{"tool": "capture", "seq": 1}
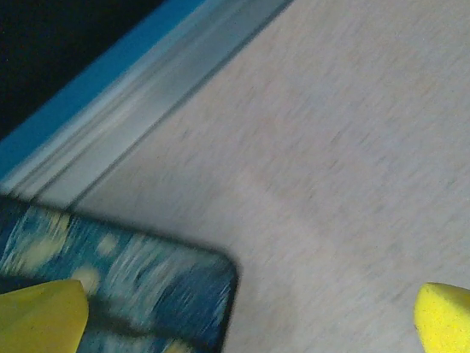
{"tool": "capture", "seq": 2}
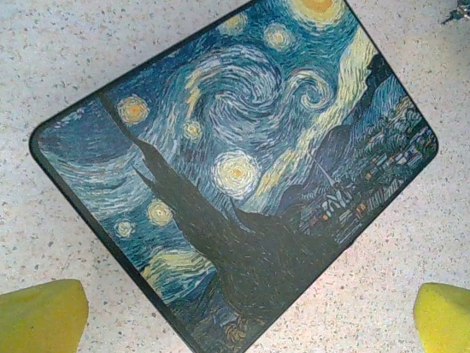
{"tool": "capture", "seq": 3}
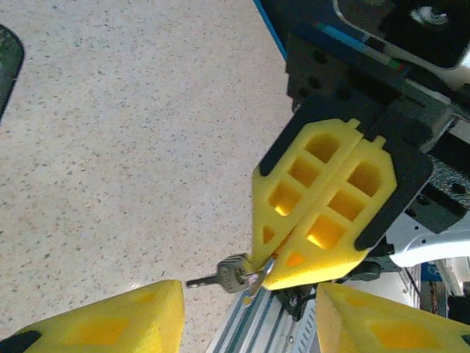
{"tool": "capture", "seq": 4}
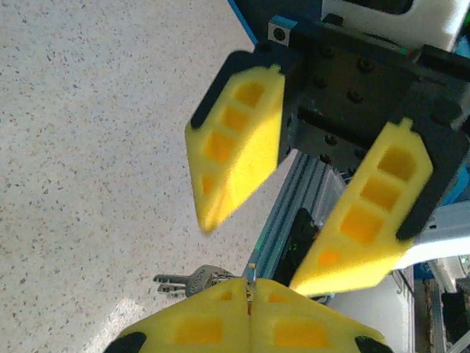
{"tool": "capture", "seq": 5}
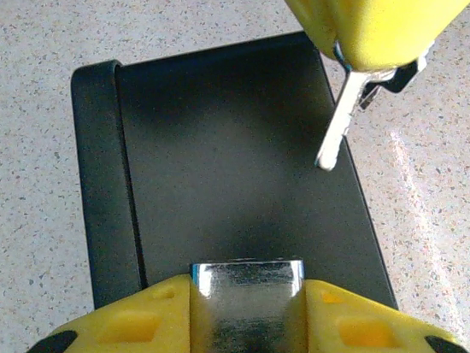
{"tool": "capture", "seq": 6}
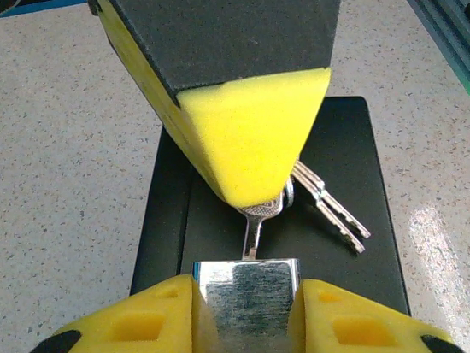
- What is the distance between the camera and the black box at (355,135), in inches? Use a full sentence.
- The camera sees the black box at (355,135) at a depth of 5.1 in.
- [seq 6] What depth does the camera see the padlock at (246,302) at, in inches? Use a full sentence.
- The distance between the lens and the padlock at (246,302) is 3.3 in.
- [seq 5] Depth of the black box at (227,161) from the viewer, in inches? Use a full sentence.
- The estimated depth of the black box at (227,161) from the camera is 4.2 in.
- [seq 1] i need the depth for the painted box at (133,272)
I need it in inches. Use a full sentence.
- The camera sees the painted box at (133,272) at a depth of 7.3 in.
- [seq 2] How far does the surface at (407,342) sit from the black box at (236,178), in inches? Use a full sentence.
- The black box at (236,178) and the surface at (407,342) are 10.8 in apart.
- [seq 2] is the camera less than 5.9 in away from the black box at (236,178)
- nope
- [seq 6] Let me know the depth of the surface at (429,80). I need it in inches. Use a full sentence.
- The depth of the surface at (429,80) is 14.4 in.
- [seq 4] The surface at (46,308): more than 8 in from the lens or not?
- yep
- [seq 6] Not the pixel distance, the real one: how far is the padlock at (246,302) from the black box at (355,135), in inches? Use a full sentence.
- From the padlock at (246,302) to the black box at (355,135) it is 3.2 in.
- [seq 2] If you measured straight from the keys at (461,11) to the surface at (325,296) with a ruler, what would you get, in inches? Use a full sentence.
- The actual distance between the keys at (461,11) and the surface at (325,296) is close to 15.5 in.
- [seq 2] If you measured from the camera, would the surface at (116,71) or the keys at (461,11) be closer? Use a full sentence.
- In the comparison between the surface at (116,71) and the keys at (461,11), the closer to the camera is the surface at (116,71).
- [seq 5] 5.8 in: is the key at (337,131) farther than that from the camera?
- nope
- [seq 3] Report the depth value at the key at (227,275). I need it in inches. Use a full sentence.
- The estimated depth of the key at (227,275) from the camera is 5.4 in.
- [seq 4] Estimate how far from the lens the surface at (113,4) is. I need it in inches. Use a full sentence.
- The surface at (113,4) has a depth from the camera of 15.4 in.
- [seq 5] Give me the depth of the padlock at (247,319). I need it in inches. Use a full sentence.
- The z-distance from the camera to the padlock at (247,319) is 3.2 in.
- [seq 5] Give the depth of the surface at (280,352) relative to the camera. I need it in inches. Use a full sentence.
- Seen from the camera, the surface at (280,352) lies at a depth of 3.1 in.
